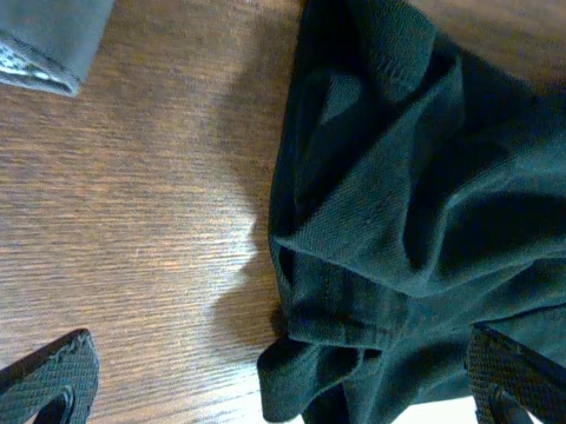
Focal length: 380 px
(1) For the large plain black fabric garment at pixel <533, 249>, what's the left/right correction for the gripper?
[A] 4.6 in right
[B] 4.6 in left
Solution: A
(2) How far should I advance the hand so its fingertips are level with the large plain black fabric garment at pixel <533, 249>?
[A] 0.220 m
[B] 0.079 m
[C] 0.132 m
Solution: B
